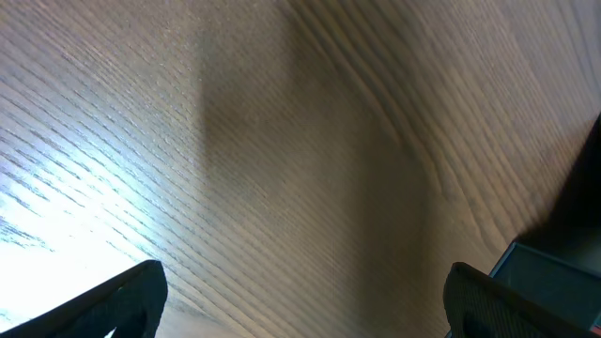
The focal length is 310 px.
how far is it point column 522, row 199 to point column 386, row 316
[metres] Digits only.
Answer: 0.177
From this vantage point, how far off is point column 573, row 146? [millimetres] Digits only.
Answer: 310
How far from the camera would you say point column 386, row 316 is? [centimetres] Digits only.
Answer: 26.2
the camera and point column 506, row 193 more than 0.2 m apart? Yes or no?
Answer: Yes.
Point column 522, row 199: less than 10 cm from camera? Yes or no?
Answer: No.
